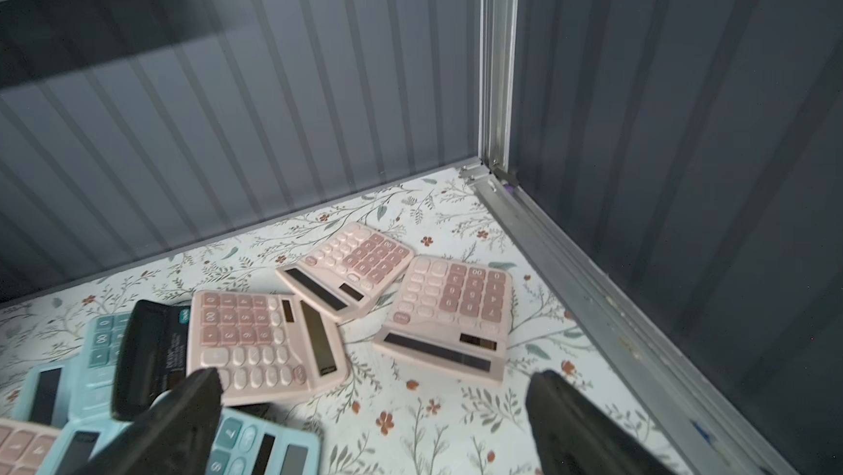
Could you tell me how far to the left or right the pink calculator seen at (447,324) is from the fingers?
right 7.3 cm

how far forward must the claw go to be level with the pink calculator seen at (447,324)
approx. 19.2 cm

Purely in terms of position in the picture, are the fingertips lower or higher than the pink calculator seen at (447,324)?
lower

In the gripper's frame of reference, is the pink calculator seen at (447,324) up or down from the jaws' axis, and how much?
down 17.6 cm

